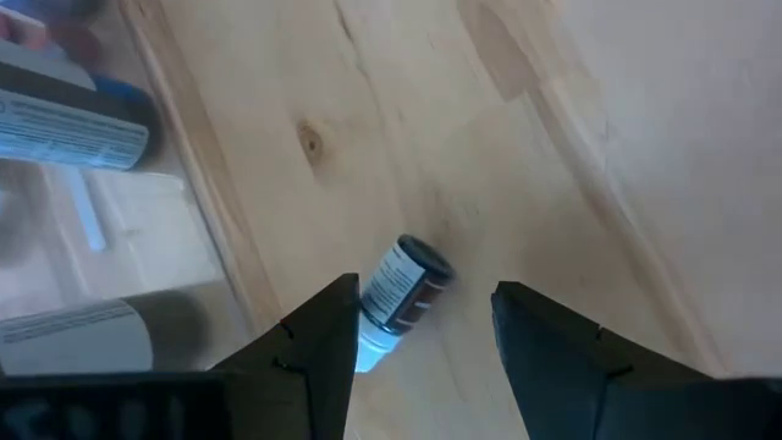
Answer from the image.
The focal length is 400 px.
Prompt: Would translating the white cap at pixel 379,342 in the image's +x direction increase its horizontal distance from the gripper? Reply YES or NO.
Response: NO

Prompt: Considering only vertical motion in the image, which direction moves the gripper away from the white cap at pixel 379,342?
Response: up

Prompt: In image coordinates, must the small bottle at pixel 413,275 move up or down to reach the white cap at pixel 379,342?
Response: down

